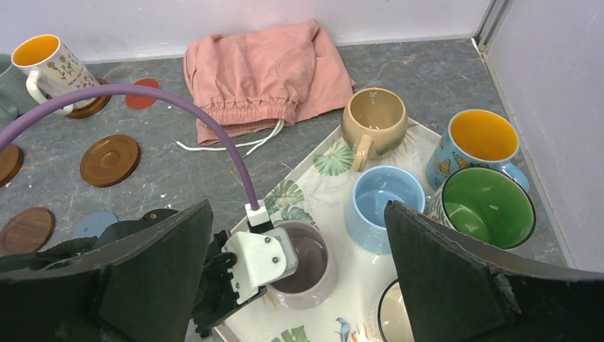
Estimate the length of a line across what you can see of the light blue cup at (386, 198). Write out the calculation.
Real size ≈ 11.9 cm
Edge pixels: (354, 240), (408, 172)
Size in pixels = √((408 − 354)² + (240 − 172)²) = 87 px
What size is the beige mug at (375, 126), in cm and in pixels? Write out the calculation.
Real size ≈ 10.7 cm
Edge pixels: (365, 89), (383, 156)
Size in pixels = √((383 − 365)² + (156 − 89)²) = 69 px
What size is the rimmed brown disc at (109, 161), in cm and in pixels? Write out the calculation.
Real size ≈ 10.7 cm
Edge pixels: (88, 182), (132, 139)
Size in pixels = √((132 − 88)² + (182 − 139)²) = 62 px
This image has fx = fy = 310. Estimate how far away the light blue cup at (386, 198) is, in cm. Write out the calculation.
Depth = focal length × real size ÷ size in pixels = 310 × 11.9 ÷ 87 = 42.4 cm
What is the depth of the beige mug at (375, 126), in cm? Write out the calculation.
Depth = focal length × real size ÷ size in pixels = 310 × 10.7 ÷ 69 = 48.1 cm
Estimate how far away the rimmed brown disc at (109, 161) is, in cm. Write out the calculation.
Depth = focal length × real size ÷ size in pixels = 310 × 10.7 ÷ 62 = 53.5 cm
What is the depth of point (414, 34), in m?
0.665
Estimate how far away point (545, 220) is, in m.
0.447
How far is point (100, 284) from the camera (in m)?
0.068
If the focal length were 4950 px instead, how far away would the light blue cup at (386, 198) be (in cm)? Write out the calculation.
Depth = focal length × real size ÷ size in pixels = 4950 × 11.9 ÷ 87 = 677.1 cm
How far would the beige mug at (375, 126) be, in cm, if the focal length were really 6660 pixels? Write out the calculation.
Depth = focal length × real size ÷ size in pixels = 6660 × 10.7 ÷ 69 = 1032.8 cm
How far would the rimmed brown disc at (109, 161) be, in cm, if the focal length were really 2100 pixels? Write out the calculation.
Depth = focal length × real size ÷ size in pixels = 2100 × 10.7 ÷ 62 = 362.4 cm
